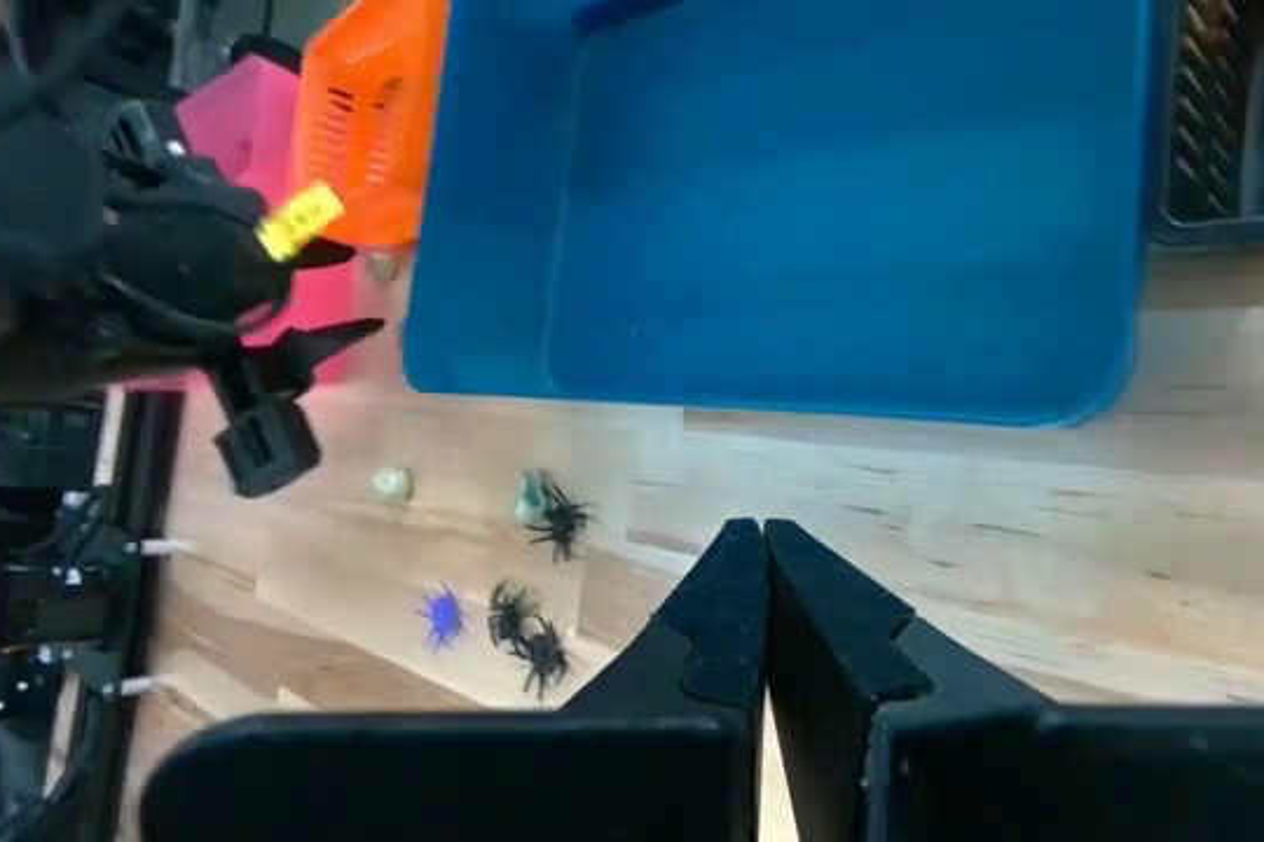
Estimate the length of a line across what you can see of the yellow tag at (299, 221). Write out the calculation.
Actual size ~ 3.7 cm
Edge pixels: (266, 247), (333, 196)
Size in the image = sqrt((333 - 266)**2 + (247 - 196)**2) = 84 px
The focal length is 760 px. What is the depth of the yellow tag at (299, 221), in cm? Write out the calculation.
Distance from the camera = focal length * actual size / size in the image = 760 * 3.7 / 84 = 33.5 cm
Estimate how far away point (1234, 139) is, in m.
0.18
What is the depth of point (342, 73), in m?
0.41
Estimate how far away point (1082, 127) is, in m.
0.22
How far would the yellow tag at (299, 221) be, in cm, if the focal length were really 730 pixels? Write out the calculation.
Distance from the camera = focal length * actual size / size in the image = 730 * 3.7 / 84 = 32.2 cm
